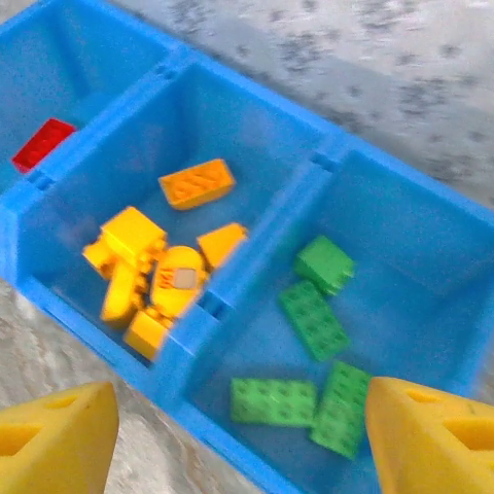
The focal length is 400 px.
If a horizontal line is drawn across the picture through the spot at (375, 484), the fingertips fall above it.
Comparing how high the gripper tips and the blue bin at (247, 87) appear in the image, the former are lower.
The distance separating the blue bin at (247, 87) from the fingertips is 0.287 metres.
